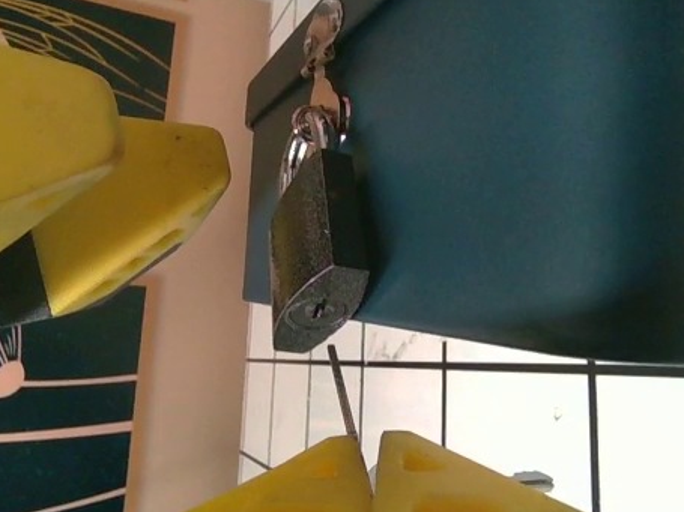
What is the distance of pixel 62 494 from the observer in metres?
0.650

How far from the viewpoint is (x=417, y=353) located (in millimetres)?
335

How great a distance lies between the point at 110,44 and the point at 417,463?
2.572 feet

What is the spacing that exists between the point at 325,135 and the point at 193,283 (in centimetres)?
62.7

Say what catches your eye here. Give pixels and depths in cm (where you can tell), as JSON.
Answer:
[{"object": "key", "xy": [345, 403]}, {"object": "padlock", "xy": [316, 249], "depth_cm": 10.6}]

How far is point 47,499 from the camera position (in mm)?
644

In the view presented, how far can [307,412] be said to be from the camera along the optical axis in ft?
1.583

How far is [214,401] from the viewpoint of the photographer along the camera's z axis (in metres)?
0.714

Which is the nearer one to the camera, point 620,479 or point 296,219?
point 296,219

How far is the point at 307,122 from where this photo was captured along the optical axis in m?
0.132

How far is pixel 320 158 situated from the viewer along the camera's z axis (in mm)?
116

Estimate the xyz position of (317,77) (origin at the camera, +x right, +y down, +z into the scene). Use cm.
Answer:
(-0.6, -4.2, 13.9)

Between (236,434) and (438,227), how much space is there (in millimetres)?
680

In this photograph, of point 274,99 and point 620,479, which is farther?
point 620,479

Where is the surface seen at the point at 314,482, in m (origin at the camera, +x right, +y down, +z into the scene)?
(-0.003, 0.029, 0.076)

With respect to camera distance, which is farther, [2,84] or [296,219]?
[296,219]

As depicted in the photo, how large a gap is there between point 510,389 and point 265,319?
1.294 ft

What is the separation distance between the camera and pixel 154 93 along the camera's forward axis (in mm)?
754
